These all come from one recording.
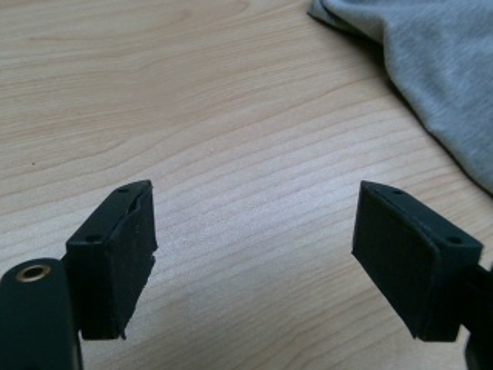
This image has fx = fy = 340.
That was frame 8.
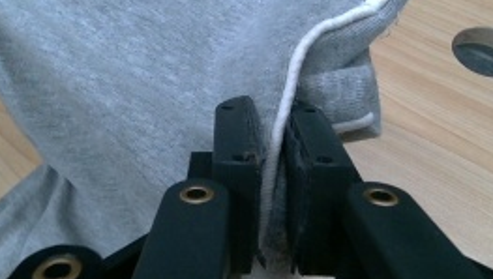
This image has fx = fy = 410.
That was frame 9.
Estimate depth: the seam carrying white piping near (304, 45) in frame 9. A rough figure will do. Approximately 92 millimeters.
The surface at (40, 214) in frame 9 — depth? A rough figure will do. Looks like 239 millimeters.
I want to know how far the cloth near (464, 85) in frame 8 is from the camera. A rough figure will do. 178 millimeters, roughly.
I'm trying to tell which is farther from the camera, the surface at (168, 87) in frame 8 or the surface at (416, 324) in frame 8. The surface at (168, 87) in frame 8 is farther.
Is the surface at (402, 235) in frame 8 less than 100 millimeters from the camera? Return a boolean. True
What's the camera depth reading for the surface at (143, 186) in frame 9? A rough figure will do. About 116 millimeters from the camera.
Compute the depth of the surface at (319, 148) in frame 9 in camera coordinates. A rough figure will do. The depth is 80 millimeters.
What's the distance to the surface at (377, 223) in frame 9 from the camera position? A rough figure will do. Somewhere near 66 millimeters.
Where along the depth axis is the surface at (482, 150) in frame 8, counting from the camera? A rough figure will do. It's 163 millimeters away.
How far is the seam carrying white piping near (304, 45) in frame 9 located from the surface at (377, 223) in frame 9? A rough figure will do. 44 millimeters or so.
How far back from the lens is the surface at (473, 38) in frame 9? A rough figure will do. Depth: 320 millimeters.
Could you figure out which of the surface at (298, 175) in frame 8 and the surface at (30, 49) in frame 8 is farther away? It would be the surface at (30, 49) in frame 8.
